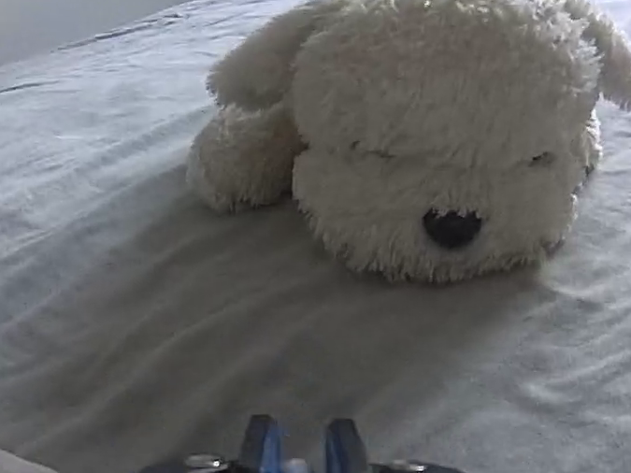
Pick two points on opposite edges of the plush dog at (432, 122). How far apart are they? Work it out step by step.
Physical span ≈ 14.5 cm
Edges: (262, 25), (575, 205)
Apparent span = √((575 − 262)² + (205 − 25)²) = 361 px
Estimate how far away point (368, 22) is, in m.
0.244
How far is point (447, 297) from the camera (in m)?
0.249
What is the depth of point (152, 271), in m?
0.303
